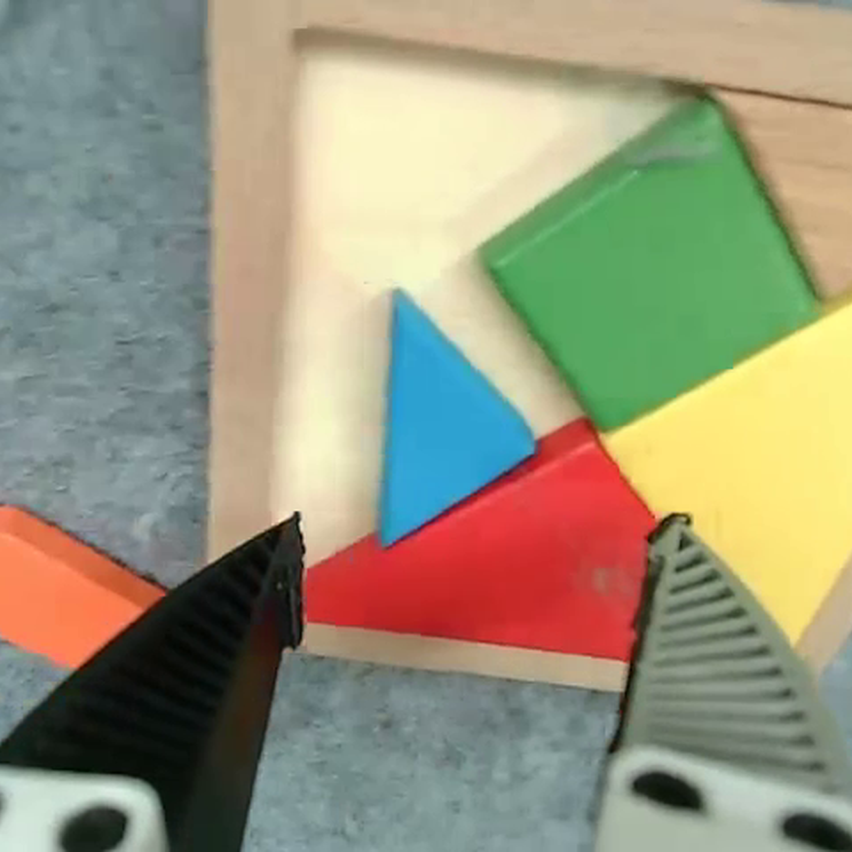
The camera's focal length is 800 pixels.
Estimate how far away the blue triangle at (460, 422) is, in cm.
13.4
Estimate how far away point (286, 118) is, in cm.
10.6
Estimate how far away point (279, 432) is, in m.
0.139
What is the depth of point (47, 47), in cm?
11.0
